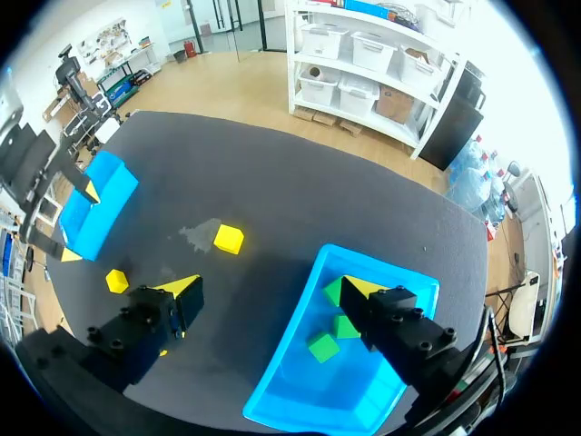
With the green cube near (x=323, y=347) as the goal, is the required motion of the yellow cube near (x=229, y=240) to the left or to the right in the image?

right

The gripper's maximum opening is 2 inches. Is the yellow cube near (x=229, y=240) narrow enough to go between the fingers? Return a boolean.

true

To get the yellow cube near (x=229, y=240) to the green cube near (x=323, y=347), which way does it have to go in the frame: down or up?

down

